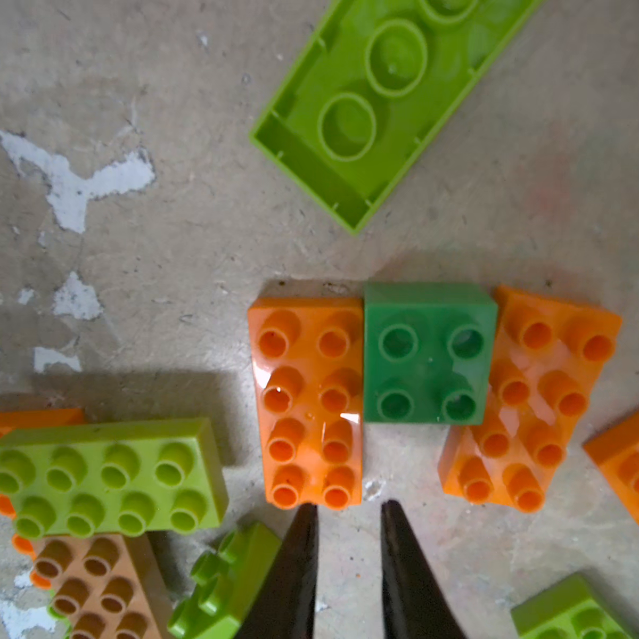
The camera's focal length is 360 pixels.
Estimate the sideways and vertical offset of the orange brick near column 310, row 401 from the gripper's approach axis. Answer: left: 0.4 inches; up: 0.8 inches
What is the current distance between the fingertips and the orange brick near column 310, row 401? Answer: 1.2 inches
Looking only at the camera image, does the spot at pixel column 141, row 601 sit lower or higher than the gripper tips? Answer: lower
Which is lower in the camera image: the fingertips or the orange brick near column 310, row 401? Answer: the fingertips
